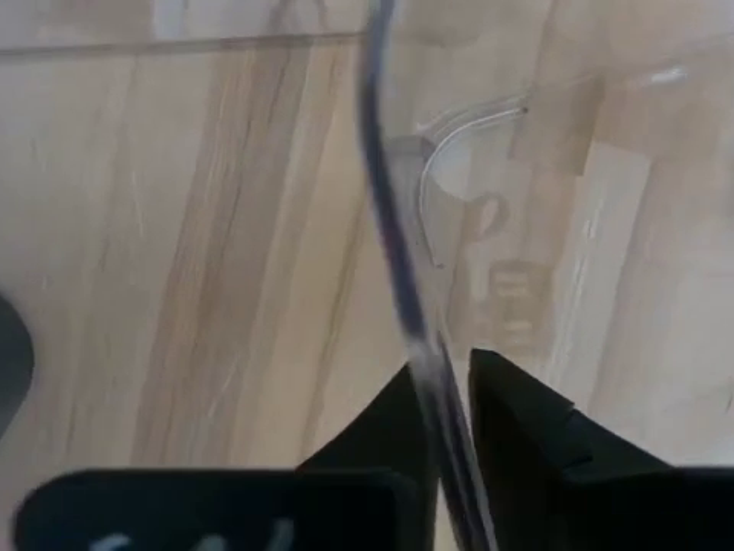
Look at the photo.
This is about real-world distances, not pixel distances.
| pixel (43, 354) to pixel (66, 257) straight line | 2.9 cm |
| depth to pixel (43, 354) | 15.4 cm |
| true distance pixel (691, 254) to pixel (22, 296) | 21.5 cm |
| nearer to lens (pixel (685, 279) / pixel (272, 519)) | Pixel (272, 519) |
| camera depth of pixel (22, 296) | 15.2 cm |
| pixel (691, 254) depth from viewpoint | 16.4 cm |
